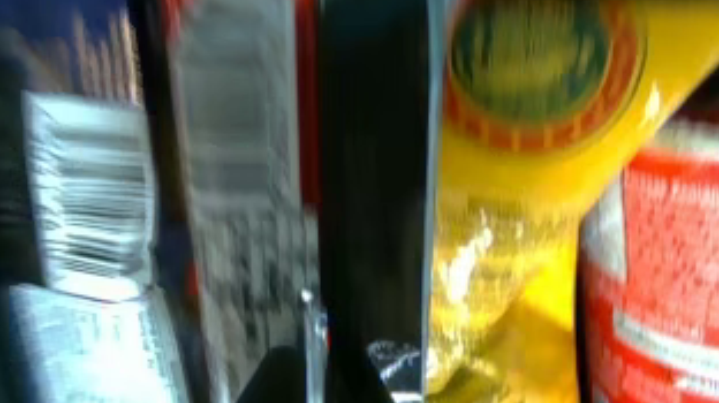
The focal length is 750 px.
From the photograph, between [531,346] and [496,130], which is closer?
[496,130]

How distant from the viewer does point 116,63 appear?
3.74 inches

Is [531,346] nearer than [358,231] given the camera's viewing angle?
No

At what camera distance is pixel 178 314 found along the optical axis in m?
0.11

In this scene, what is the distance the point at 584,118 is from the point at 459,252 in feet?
0.09

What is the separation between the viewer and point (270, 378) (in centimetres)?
8.4

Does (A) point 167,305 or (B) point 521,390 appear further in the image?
(B) point 521,390

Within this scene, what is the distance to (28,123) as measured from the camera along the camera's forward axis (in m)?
0.10

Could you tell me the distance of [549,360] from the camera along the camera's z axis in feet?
0.48

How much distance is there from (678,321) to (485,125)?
6.4 centimetres

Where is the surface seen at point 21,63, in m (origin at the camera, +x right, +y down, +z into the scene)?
(-0.045, -0.018, 0.096)

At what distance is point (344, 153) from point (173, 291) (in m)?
0.03

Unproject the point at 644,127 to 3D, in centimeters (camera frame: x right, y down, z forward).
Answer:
(3.8, -1.0, 10.4)

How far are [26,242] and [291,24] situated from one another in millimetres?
52

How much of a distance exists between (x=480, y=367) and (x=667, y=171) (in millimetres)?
46

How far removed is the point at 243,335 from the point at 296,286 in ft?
0.04

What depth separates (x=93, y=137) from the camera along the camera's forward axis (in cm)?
9.9

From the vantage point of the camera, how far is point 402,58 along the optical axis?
0.304ft

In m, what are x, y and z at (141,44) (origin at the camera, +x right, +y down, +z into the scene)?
(-0.028, -0.020, 0.094)

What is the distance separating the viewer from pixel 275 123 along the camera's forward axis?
0.312 feet

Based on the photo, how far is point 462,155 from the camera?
10.2 cm
